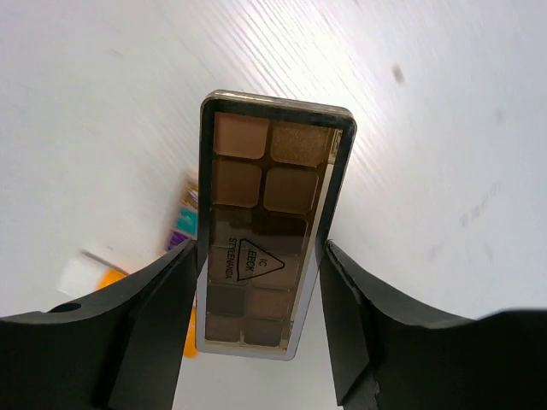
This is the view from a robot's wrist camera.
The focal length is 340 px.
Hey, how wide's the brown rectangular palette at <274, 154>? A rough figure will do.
5cm
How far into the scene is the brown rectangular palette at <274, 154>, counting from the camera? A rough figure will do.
12cm
